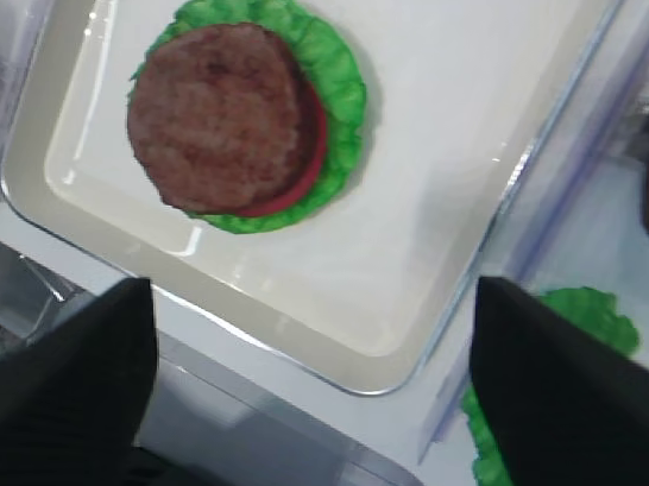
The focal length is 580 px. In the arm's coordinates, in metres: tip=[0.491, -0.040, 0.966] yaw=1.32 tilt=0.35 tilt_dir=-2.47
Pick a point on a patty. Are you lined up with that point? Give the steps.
Patty: at (222, 125)
Going straight down, the gripper lands at: (411, 189)
Gap right in the picture ≈ -0.082 m
Gap up in the picture ≈ 0.032 m
Picture right, in the arm's axes = (cos(yaw), sin(yaw)) = (cos(1.32), sin(1.32)) = (0.248, 0.969)
Picture up, in the arm's axes = (-sin(yaw), cos(yaw)) = (-0.969, 0.248)
Move = gap right × picture right + gap up × picture up = -0.082 × (0.248, 0.969) + 0.032 × (-0.969, 0.248) = (-0.051, -0.072) m
Goal = tip + move = (0.491, -0.040) + (-0.051, -0.072) = (0.440, -0.112) m
Length of the move = √((-0.051)² + (-0.072)²) = 0.088 m
Lined up (within 0.02 m)? 0.088 ≥ 0.02, so no
